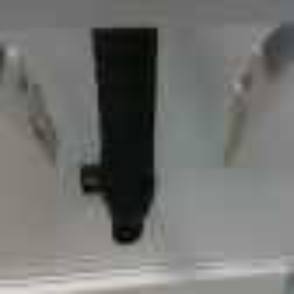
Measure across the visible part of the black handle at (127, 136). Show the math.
Real span ≈ 2.7 cm
Edges: (103, 136), (152, 136)
Apparent span = 152 - 103 = 49 px
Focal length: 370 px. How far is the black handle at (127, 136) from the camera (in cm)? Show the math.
Distance from the camera = focal length · real span / apparent span = 370 · 2.7 / 49 = 20.4 cm
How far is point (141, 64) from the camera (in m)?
0.183
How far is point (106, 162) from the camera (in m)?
0.209
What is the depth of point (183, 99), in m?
0.281
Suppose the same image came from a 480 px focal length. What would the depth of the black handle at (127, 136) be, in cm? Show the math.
Distance from the camera = focal length · real span / apparent span = 480 · 2.7 / 49 = 26.4 cm
